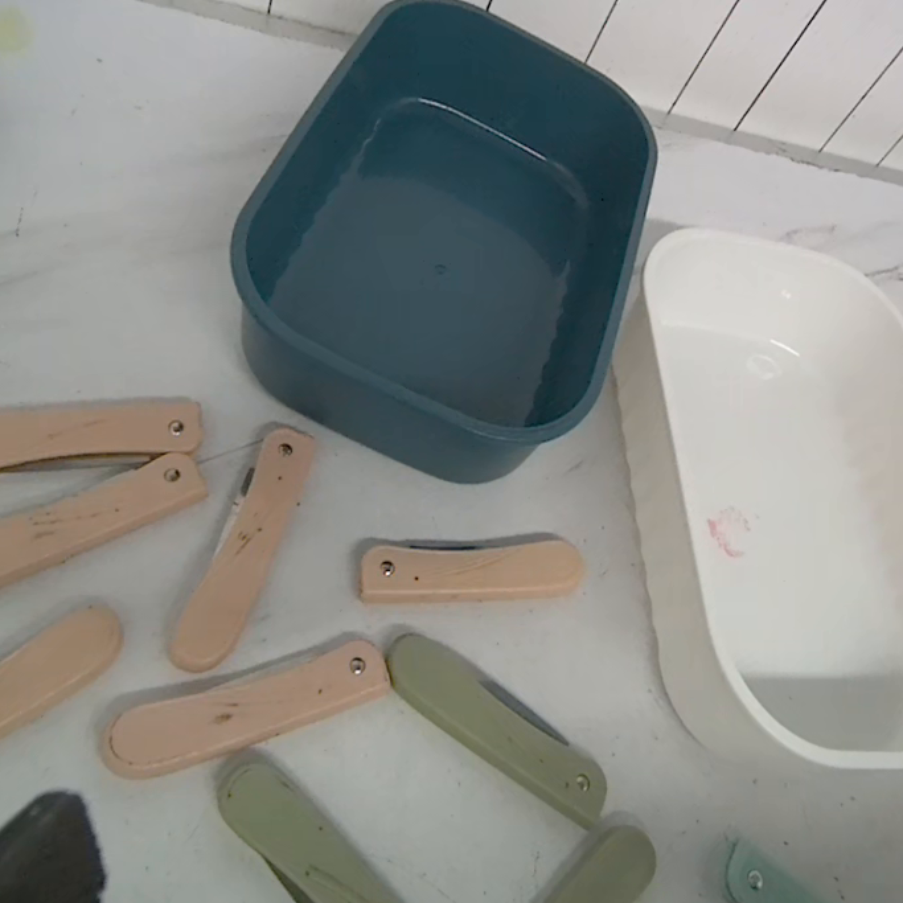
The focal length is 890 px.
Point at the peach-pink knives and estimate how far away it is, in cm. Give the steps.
Location: (246, 563)
Edges: (189, 672), (299, 433)
Span in pixels = sqrt((299 - 189)**2 + (672 - 433)**2) = 263 px
Real span ~ 9.6 cm
Distance from the camera = focal length * real span / span in pixels = 890 * 9.6 / 263 = 32.5 cm
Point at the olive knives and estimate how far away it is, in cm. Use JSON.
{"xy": [332, 881], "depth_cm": 29.6}
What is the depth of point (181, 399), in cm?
36.4
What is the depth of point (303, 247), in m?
0.433
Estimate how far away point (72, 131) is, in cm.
42.6
